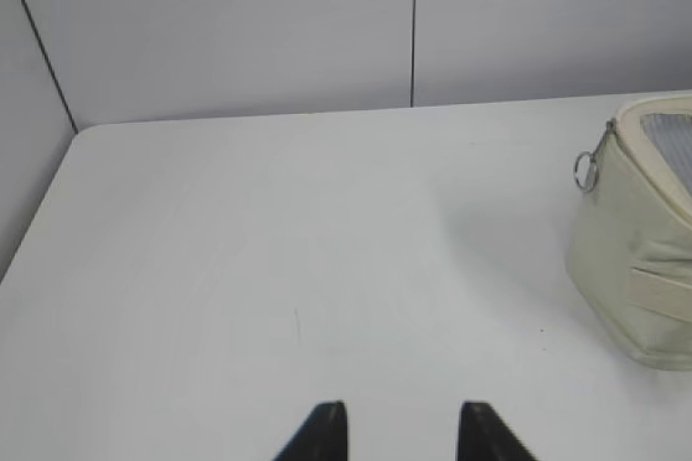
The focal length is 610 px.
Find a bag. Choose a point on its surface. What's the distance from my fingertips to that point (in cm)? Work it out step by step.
Where the fingertips would meet: at (399, 437), depth ≈ 12.0 cm
Bag: at (667, 260), depth ≈ 38.7 cm
Ahead = object depth − fingertip depth = 38.7 − 12.0 = 26.7 cm
Right of the fingertips ≈ 17.4 cm
Down from the fingertips ≈ -4.2 cm
Distance = √(ahead² + right² + down²) = √(26.7² + 17.4² + (-4.2)²) = 32.1 cm
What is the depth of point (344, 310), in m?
0.506
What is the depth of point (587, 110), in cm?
69.9
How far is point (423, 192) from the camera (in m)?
0.612
